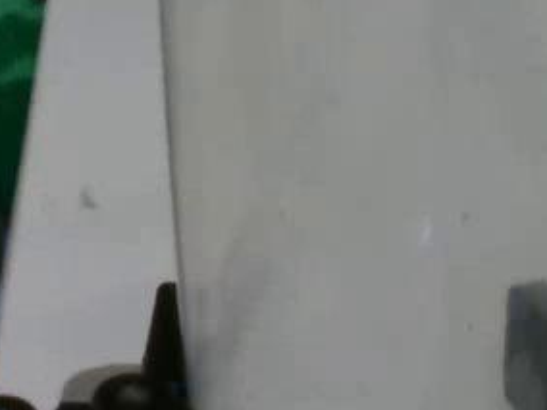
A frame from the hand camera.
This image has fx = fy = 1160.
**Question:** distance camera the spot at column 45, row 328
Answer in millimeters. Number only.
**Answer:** 519

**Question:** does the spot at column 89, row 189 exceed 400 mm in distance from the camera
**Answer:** yes

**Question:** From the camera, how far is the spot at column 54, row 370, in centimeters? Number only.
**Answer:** 50.1

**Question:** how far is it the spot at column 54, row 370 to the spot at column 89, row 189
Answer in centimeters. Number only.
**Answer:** 10.5

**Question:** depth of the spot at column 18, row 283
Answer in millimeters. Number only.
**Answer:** 543

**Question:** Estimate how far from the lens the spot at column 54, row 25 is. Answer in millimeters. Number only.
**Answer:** 673

